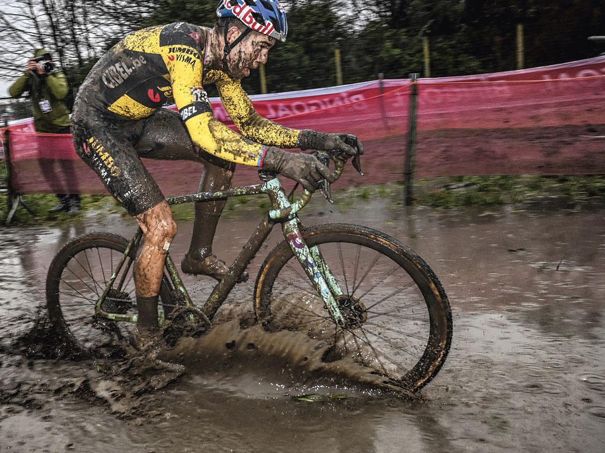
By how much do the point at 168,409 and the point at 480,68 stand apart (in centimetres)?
1256

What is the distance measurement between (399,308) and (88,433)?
1.97 m

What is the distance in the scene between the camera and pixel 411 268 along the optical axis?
2874 millimetres

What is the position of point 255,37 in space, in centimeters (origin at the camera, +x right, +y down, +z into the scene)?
(-24, -96, 305)

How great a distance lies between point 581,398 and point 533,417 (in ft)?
0.96

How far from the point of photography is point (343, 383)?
10.3ft

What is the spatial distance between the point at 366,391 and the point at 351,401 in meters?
0.11

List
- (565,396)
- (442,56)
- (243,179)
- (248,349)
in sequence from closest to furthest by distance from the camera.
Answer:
(565,396) < (248,349) < (243,179) < (442,56)

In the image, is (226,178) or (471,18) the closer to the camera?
(226,178)

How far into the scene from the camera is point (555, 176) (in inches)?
280

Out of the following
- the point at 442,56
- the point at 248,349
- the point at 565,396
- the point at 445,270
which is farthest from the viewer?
the point at 442,56

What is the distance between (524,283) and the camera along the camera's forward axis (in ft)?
14.5

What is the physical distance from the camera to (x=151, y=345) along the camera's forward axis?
3445 millimetres

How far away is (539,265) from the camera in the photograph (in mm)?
4777

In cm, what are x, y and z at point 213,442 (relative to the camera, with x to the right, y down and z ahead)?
(-40, 98, 273)

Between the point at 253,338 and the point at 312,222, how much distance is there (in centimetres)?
337

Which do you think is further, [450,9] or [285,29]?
[450,9]

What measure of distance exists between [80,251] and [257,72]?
1115cm

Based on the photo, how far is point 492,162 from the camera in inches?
273

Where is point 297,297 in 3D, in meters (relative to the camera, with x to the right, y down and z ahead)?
(-0.03, 0.40, 3.40)

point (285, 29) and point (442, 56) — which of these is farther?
point (442, 56)

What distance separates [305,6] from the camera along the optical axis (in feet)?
49.4

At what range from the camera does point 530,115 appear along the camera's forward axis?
6.80m
